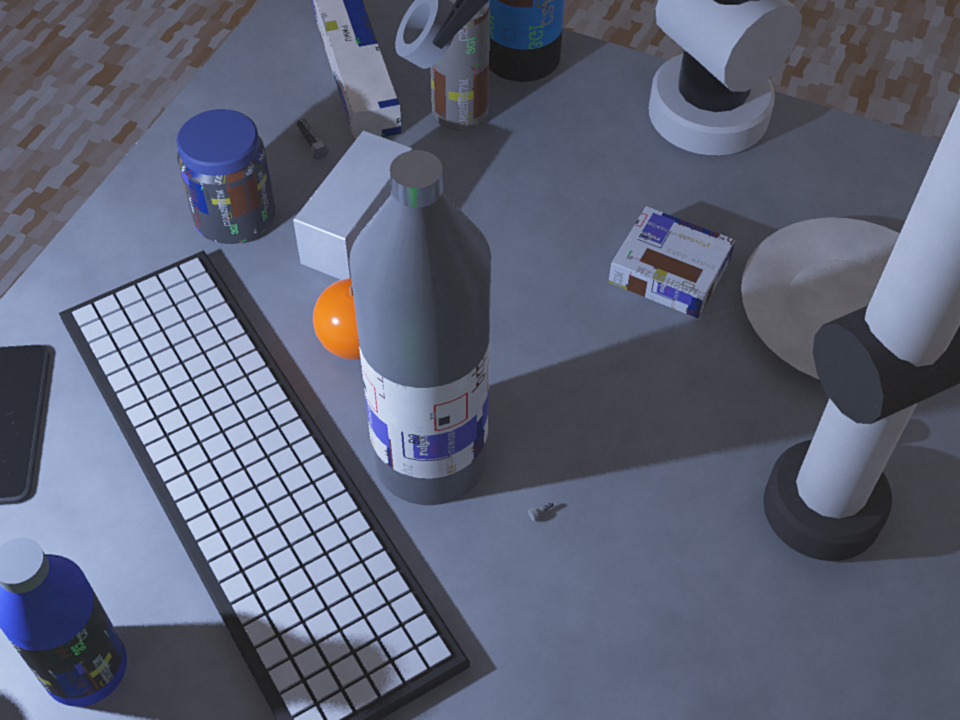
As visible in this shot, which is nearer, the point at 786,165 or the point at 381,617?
the point at 381,617

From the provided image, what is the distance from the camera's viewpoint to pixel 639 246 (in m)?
1.056

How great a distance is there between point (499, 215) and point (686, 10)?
23.7cm

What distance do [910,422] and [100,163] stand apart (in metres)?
1.490

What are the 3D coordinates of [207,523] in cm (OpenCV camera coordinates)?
(-19.8, 11.9, 91.1)

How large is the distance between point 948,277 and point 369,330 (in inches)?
13.46

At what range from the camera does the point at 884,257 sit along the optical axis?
1.075 m

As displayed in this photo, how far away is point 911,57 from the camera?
7.305ft

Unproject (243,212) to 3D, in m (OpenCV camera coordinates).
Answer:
(-0.199, -0.124, 1.057)

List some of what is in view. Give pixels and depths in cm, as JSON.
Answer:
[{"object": "bottle", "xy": [424, 336], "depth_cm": 77.0}, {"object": "can", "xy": [463, 76], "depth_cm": 111.7}]

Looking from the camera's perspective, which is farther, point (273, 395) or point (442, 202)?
point (273, 395)

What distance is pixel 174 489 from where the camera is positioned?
36.53 inches

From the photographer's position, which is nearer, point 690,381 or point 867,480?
point 867,480

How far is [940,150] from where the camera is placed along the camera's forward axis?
0.637 meters

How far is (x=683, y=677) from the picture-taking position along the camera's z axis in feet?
2.831

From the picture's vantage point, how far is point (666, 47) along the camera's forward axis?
223.8 cm

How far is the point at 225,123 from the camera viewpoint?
1.036 metres

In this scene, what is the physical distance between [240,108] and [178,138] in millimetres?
175
